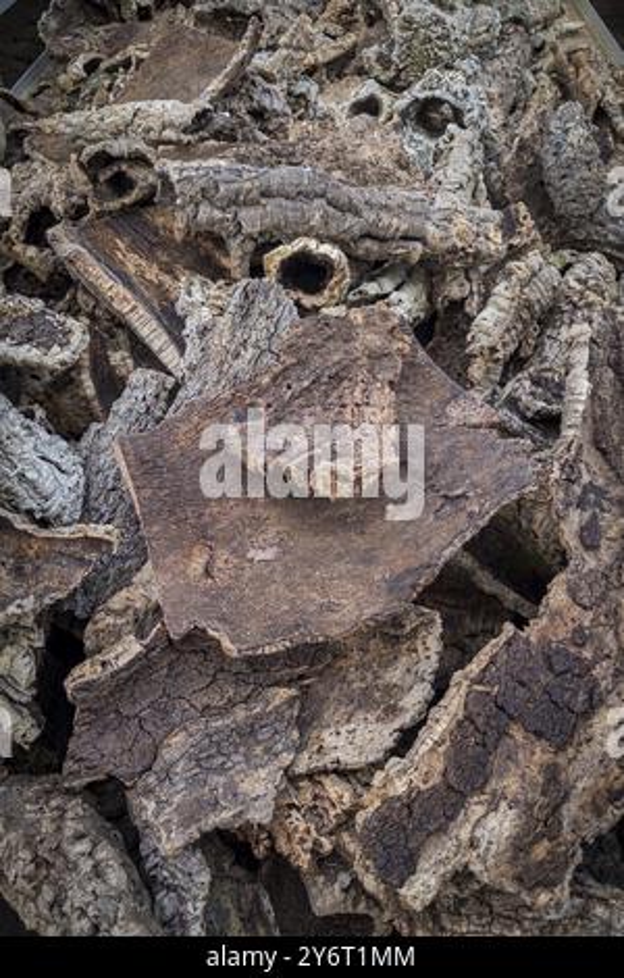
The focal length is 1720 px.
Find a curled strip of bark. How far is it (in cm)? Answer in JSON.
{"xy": [333, 215], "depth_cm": 202.1}
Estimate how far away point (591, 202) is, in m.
2.25
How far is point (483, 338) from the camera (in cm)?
199.3
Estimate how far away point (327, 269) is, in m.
2.03
